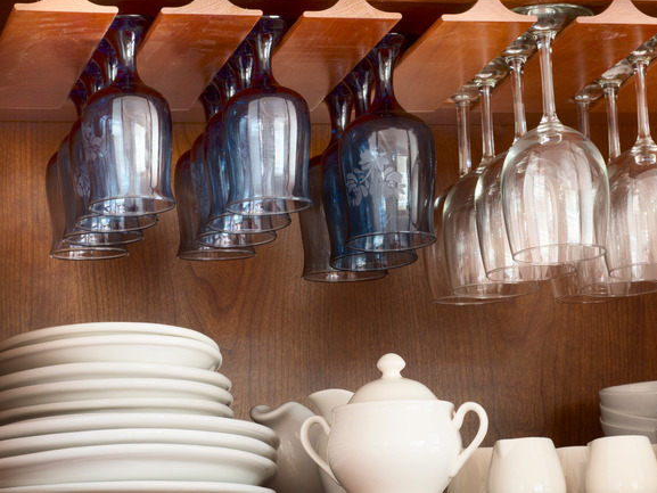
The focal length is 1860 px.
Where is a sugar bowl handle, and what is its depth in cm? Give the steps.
Location: (478, 435)
Edges: (451, 476), (478, 405)
Apparent size = √((478 − 451)² + (476 − 405)²) = 76 px
True size ≈ 5.7 cm
Depth = focal length × true size / apparent size = 1860 × 5.7 / 76 = 139.5 cm
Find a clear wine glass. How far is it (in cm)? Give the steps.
Location: (555, 173)
Edges: (548, 5), (557, 262)
Apparent size = √((557 − 548)² + (262 − 5)²) = 257 px
True size ≈ 18.7 cm
Depth = focal length × true size / apparent size = 1860 × 18.7 / 257 = 135.3 cm
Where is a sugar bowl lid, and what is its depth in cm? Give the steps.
Location: (392, 384)
Edges: (354, 393), (427, 387)
Apparent size = √((427 − 354)² + (393 − 387)²) = 73 px
True size ≈ 5.5 cm
Depth = focal length × true size / apparent size = 1860 × 5.5 / 73 = 140.1 cm
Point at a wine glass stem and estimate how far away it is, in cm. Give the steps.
Location: (547, 75)
Edges: (544, 31), (549, 122)
Apparent size = √((549 − 544)² + (122 − 31)²) = 91 px
True size ≈ 7.0 cm
Depth = focal length × true size / apparent size = 1860 × 7.0 / 91 = 143.1 cm
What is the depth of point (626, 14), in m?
1.432
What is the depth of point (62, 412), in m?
1.365
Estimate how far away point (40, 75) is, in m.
1.432
